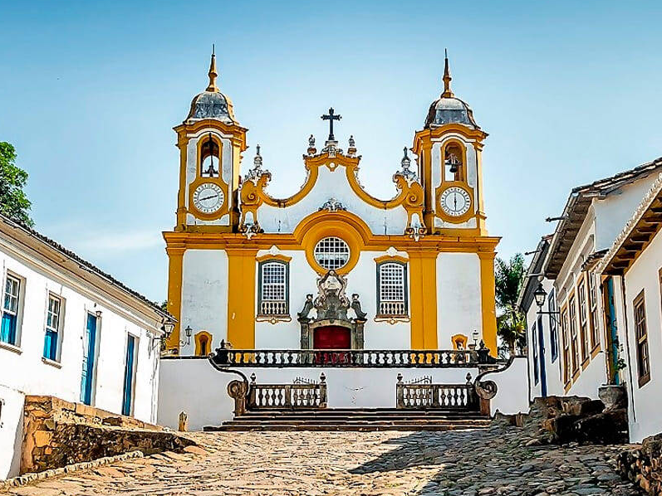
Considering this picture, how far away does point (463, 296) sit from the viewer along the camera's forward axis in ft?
127

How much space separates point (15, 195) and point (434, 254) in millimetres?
14149

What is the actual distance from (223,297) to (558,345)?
15257mm

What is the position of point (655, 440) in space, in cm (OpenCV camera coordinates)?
(293, 174, 1047)

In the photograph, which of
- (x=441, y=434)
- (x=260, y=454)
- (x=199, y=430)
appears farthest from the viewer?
(x=199, y=430)

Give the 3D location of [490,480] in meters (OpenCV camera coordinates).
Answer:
(1.87, 2.73, 13.60)

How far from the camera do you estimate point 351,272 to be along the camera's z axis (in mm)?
39501

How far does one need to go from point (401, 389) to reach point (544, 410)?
10.7 meters

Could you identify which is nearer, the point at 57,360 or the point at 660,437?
the point at 660,437

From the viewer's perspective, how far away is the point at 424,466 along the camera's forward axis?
16235mm

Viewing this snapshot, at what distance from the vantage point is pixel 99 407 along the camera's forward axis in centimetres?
2317

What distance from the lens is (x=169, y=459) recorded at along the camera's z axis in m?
18.4

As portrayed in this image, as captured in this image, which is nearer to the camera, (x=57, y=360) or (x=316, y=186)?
(x=57, y=360)

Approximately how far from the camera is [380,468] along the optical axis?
16.5 meters

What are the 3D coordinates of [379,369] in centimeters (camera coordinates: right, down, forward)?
(129, 326, 3104)

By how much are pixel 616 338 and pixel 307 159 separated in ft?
78.1

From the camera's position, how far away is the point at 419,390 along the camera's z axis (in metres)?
30.0

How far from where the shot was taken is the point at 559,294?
83.7 ft

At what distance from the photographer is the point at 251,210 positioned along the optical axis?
132 ft

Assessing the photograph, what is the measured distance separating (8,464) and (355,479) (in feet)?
22.7

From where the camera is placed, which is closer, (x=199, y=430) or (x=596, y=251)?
(x=596, y=251)

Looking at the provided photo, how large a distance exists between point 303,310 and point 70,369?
1719cm

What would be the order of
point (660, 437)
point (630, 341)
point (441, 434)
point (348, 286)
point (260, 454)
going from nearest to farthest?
point (660, 437)
point (630, 341)
point (260, 454)
point (441, 434)
point (348, 286)
